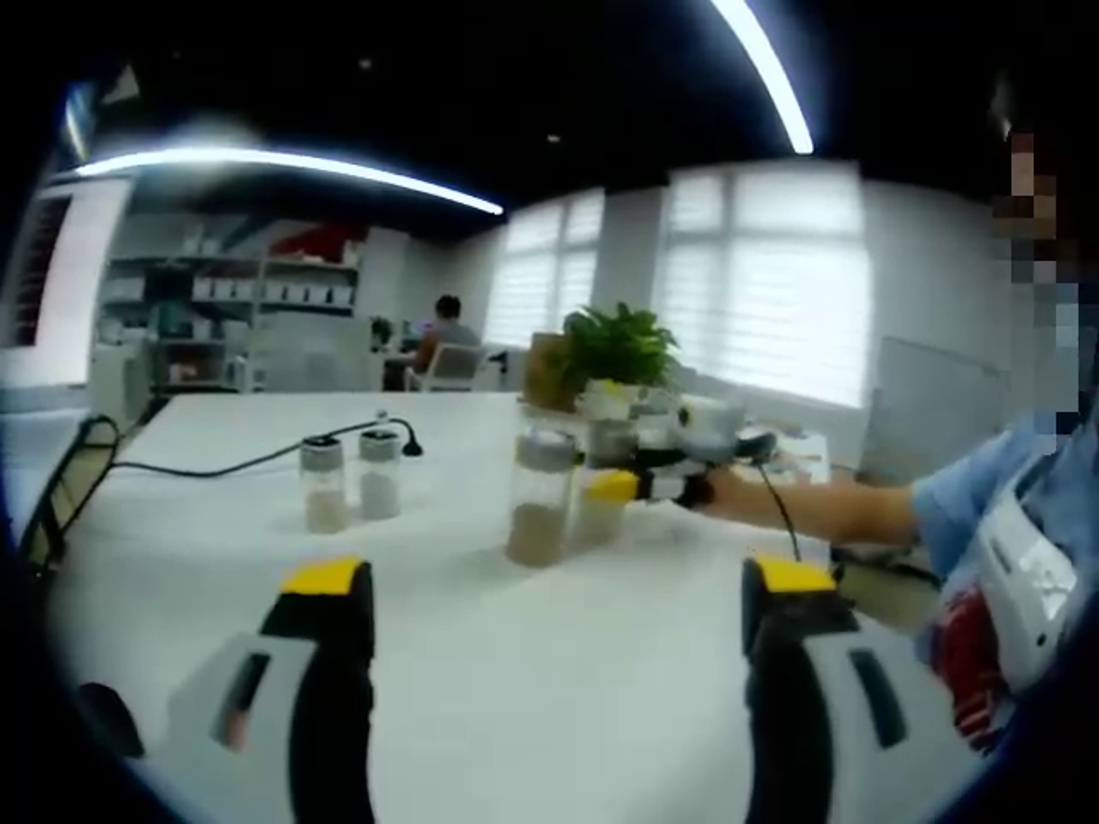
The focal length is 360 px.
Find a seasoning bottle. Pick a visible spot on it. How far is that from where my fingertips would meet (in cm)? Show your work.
Where the fingertips would meet: pixel (551, 544), depth ≈ 12.4 cm
Seasoning bottle: pixel (540, 481), depth ≈ 30.2 cm
Forward = object depth - fingertip depth = 30.2 - 12.4 = 17.8 cm
Right of the fingertips ≈ -1.4 cm
Down from the fingertips ≈ 1.3 cm
Straight-line distance = sqrt(forward^2 + right^2 + down^2) = sqrt(17.8^2 + (-1.4)^2 + 1.3^2) = 17.9 cm
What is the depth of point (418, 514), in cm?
37.7
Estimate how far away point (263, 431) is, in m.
0.509
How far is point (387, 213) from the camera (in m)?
4.406
